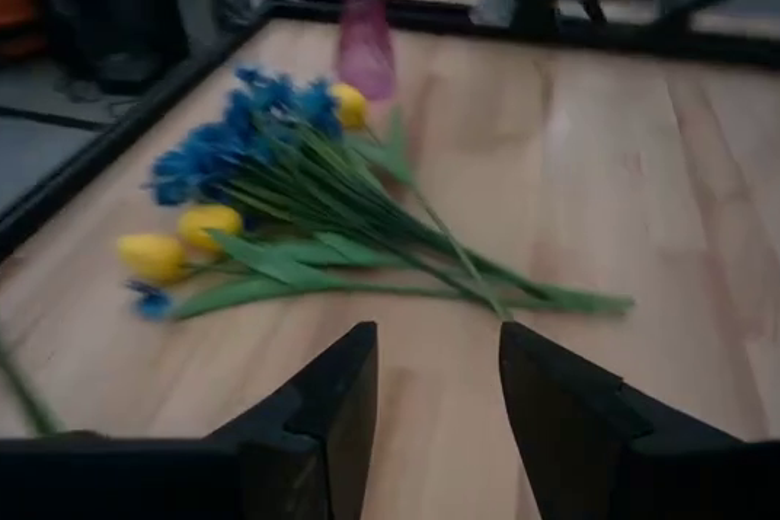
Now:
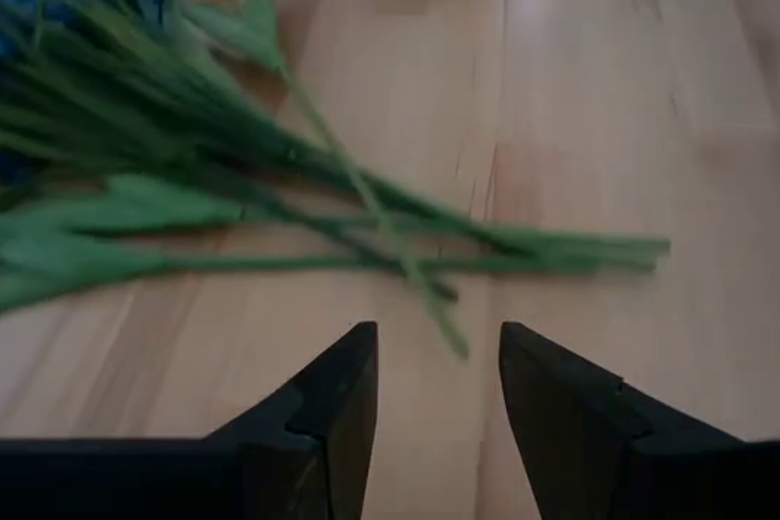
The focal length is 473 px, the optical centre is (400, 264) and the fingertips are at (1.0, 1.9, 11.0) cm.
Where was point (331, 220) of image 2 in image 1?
[441, 270]
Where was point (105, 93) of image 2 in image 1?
[319, 188]
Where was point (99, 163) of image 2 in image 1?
[311, 225]
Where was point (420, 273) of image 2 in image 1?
[499, 306]
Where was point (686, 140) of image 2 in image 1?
[650, 247]
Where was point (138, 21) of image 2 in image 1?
[336, 150]
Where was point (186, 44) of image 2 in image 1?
[355, 163]
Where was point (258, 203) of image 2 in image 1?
[399, 256]
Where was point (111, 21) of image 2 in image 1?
[323, 150]
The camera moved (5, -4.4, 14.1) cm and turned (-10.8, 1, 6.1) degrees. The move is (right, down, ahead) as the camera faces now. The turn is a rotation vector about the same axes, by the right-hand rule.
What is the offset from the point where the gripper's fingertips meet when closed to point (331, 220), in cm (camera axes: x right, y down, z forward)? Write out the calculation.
Match in image 1: (441, 270)
Lens distortion: small
With the camera's turn undone = (441, 270) rotated by (10.8, -1, -6.1) degrees = (429, 176)
Parallax in x = 429 - 331 = 98 px
Pixels from centre = 429 - 400 = 29 px
Depth = (focal length × move right - pixels from centre × move ahead) / parallax = (473 × 5 - 29 × 14.1) / 98 = (2365 - 408.9) / 98 = 1956.1 / 98 = 20.0 cm
Right of the camera = (x - centre x) × depth / focal length = (331 - 400) × 20.0 / 473 = -2.9 cm
Down from the camera = (y - centre y) × depth / focal length = (220 - 264) × 20.0 / 473 = -1.9 cm
From the fingertips = (right, down, depth) - fingertips = (-2.9, -1.9, 20.0) - (1.0, 1.9, 11.0) = (-3.9, -3.8, 9.0) cm
Is that point where the fingertips would close? no
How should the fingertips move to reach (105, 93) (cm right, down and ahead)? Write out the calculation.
Match in image 1: (319, 188)
Lens distortion: small
With the camera's turn undone = (319, 188) rotated by (10.8, -1, -6.1) degrees = (293, 102)
Parallax in x = 293 - 105 = 188 px
Pixels from centre = 293 - 400 = -107 px
Depth = (focal length × move right - pixels from centre × move ahead) / parallax = (473 × 5 - (-107) × 14.1) / 188 = (2365 - (-1508.7)) / 188 = 3873.7 / 188 = 20.6 cm
Right of the camera ≈ -13.0 cm
Down from the camera ≈ -7.5 cm
From the fingertips = (right, down, depth) - fingertips = (-13.0, -7.5, 20.6) - (1.0, 1.9, 11.0) = (-14.0, -9.4, 9.6) cm
Is that point where the fingertips would close? no
